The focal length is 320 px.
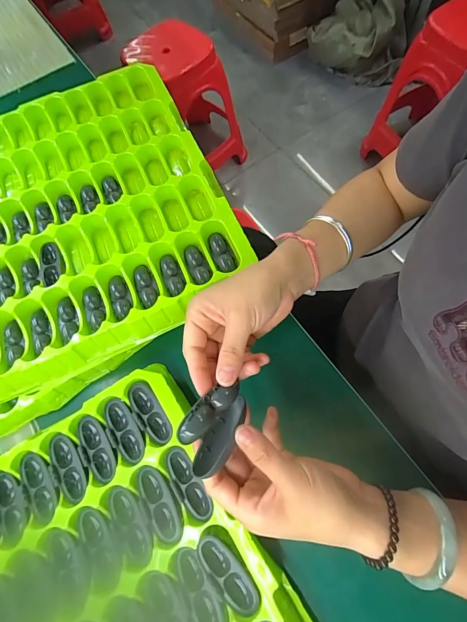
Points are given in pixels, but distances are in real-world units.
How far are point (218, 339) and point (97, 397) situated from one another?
14.7 cm

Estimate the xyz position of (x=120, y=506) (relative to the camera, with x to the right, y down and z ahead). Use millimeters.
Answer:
(-105, 183, 300)

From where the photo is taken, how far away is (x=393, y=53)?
1.323 metres

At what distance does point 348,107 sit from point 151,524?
5.332ft

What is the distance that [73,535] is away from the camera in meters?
0.292

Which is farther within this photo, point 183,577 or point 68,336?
point 68,336

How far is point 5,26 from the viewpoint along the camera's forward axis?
2.110 ft

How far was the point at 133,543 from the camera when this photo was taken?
0.286 m

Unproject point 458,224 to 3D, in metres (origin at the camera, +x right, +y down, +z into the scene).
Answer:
(0.156, -0.060, 0.216)

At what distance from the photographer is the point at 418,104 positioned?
4.220ft

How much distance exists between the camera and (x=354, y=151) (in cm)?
133.5

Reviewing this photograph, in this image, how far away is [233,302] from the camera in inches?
9.86

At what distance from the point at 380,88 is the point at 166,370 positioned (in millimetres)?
1589

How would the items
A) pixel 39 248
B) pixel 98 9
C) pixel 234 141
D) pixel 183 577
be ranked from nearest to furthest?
pixel 183 577 < pixel 39 248 < pixel 234 141 < pixel 98 9

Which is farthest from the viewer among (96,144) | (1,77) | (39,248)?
(1,77)

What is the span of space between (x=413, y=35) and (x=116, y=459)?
1845 mm

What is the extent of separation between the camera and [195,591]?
270mm

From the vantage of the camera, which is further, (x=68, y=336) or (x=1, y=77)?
(x=1, y=77)

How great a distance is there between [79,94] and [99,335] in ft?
1.247

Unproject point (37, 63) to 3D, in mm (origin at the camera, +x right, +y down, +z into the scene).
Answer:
(-364, -460, 597)

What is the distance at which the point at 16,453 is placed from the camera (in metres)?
0.318

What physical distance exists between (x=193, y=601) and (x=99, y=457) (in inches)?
5.80

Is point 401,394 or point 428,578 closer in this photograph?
point 428,578
